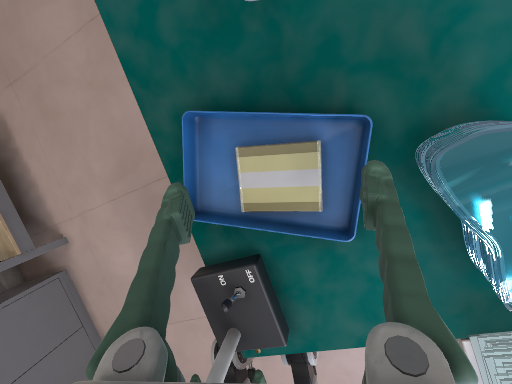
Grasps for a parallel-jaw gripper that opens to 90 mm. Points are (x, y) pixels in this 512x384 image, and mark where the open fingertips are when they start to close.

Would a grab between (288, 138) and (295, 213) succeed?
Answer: Yes

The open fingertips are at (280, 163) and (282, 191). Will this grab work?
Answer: No

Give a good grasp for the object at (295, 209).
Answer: [[281, 214], [282, 139]]

